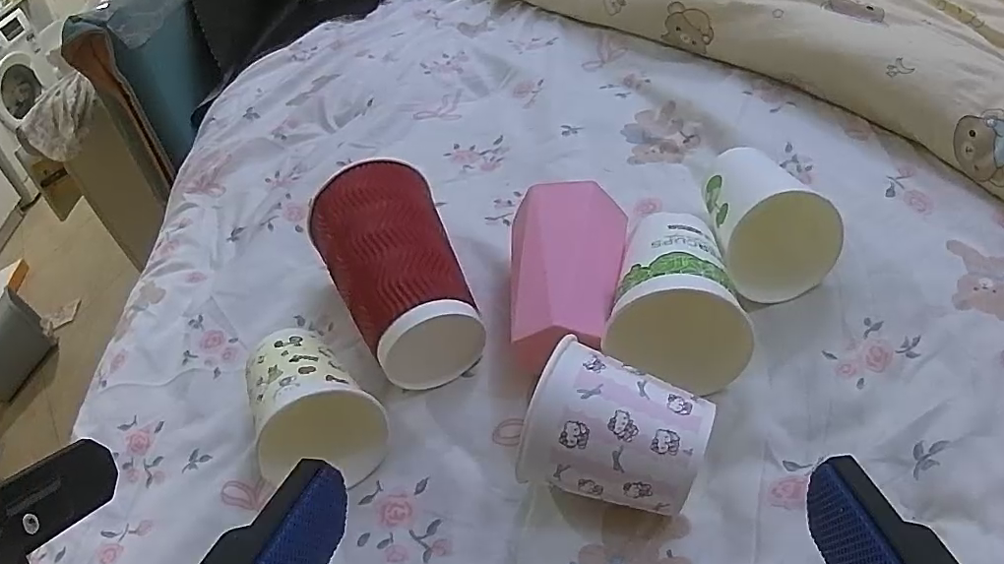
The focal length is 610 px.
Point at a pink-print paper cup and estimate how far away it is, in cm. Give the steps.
Pixel: (608, 430)
Endpoints: (530, 402), (702, 462)
Span in the image = sqrt((702 - 530)^2 + (462 - 402)^2) = 182 px
True span ≈ 7.3 cm
Depth = focal length * true span / span in the image = 610 * 7.3 / 182 = 24.5 cm
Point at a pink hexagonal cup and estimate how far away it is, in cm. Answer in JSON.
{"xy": [570, 230], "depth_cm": 31.8}
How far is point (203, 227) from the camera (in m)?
0.464
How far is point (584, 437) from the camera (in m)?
0.235
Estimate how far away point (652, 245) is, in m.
0.303
